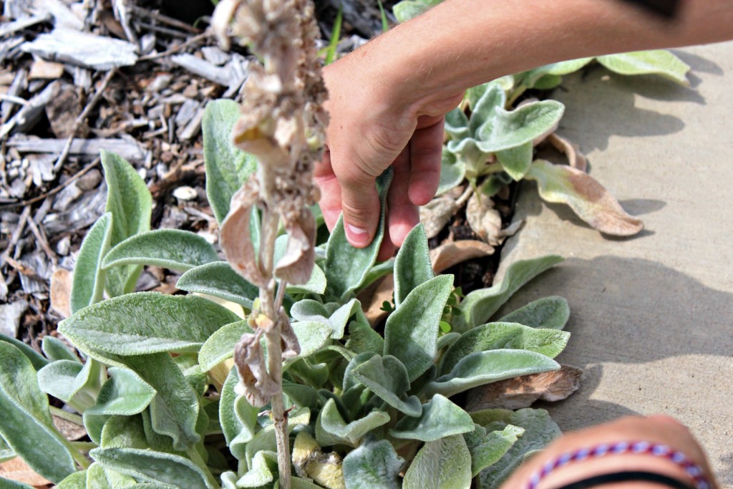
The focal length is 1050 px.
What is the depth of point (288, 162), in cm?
40.9
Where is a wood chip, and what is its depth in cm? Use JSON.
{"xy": [79, 147], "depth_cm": 78.8}
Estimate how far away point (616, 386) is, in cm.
62.8
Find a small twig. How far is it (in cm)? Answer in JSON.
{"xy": [83, 119], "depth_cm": 80.1}
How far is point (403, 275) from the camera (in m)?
0.592
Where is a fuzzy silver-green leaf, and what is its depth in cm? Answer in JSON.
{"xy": [147, 323], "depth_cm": 55.7}
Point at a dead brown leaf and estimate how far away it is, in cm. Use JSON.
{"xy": [525, 390], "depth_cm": 62.1}
